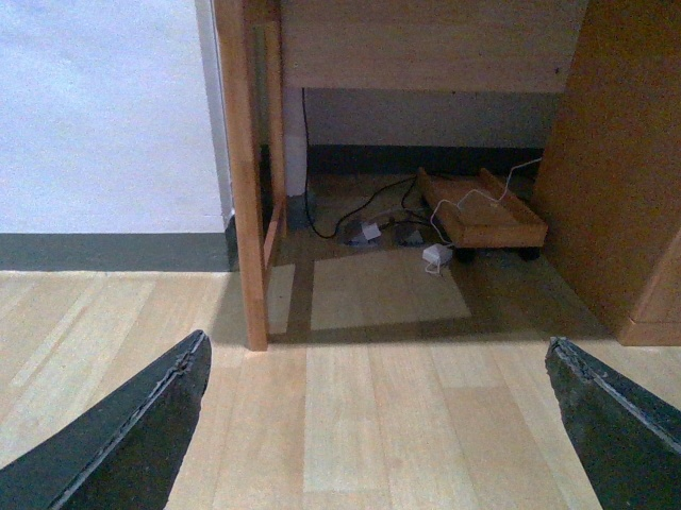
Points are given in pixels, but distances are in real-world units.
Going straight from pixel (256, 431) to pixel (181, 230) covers 704 mm.
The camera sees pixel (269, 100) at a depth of 1036 mm.
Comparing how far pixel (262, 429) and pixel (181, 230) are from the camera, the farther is pixel (181, 230).
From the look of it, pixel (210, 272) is 1059 mm from the camera.
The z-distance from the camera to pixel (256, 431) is 671 mm.
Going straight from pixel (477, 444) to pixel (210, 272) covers 718 mm.
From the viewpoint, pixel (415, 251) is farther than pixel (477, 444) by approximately 512 mm.
